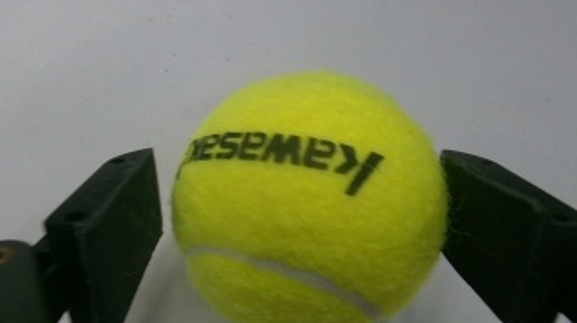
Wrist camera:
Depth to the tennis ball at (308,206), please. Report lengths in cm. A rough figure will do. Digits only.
7
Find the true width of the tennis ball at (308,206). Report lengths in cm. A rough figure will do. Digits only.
5
